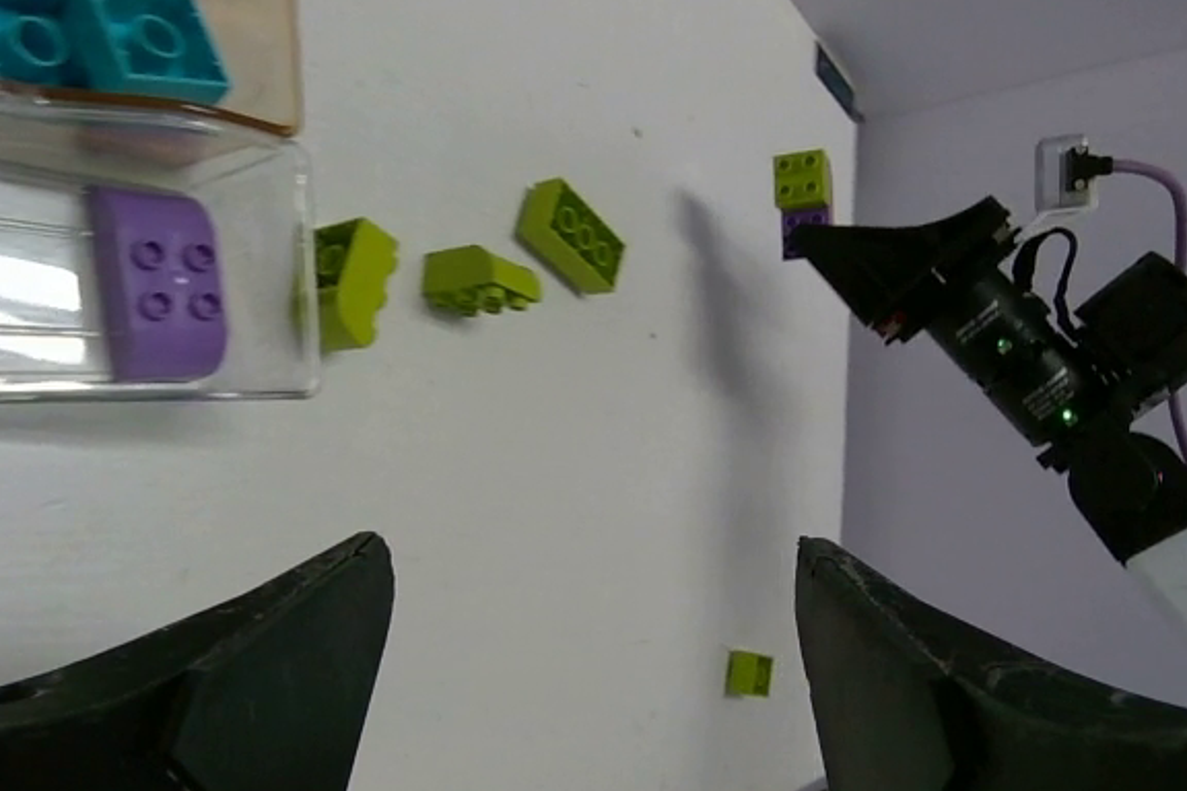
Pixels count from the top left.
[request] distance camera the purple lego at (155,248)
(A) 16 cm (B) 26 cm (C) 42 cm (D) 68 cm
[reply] (B)
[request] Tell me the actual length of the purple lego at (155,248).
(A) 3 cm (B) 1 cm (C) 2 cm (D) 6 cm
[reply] (D)
